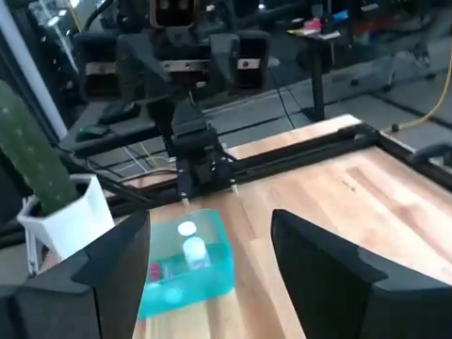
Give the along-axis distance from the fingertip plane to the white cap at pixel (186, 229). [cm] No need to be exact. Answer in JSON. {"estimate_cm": 32}
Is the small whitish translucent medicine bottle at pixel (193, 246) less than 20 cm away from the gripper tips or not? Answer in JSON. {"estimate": false}
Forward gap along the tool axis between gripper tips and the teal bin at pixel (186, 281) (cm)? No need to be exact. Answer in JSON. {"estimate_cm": 23}
